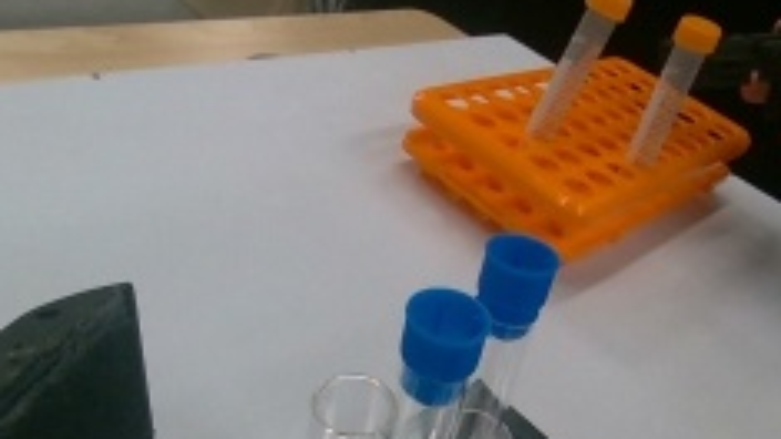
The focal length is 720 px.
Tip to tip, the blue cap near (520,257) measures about 2.3 cm.
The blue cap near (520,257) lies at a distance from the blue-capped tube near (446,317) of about 2.9 cm.
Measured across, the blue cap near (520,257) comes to 1.5 cm.
